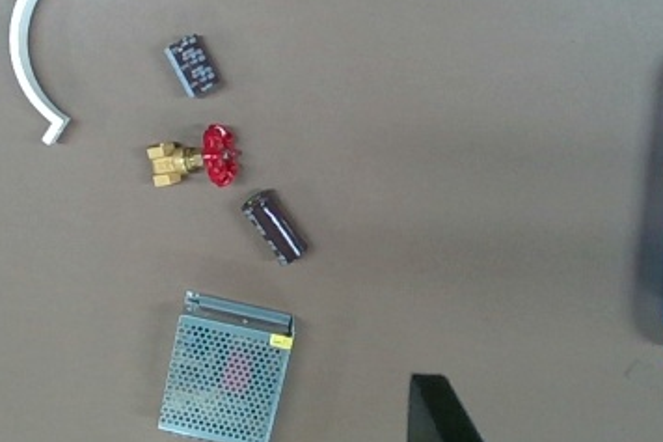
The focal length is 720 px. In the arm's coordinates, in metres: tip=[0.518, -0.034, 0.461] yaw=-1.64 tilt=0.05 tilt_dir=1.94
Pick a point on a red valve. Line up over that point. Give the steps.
Red valve: pixel (220, 151)
Spot straight below the gripper: (254, 152)
Gap right in the picture ≈ -0.026 m
Gap up in the picture ≈ 0.006 m
Picture right, in the arm's axes = (cos(yaw), sin(yaw)) = (cos(-1.64), sin(-1.64)) = (-0.069, -0.998)
Picture up, in the arm's axes = (-sin(yaw), cos(yaw)) = (0.998, -0.069)
Move = gap right · picture right + gap up · picture up = -0.026 · (-0.069, -0.998) + 0.006 · (0.998, -0.069) = (0.008, 0.026) m
Goal = tip + move = (0.518, -0.034) + (0.008, 0.026) = (0.526, -0.008) m
Length of the move = √(0.008² + 0.026²) = 0.027 m
Lined up before moving (within 0.02 m)? 0.027 ≥ 0.02, so no
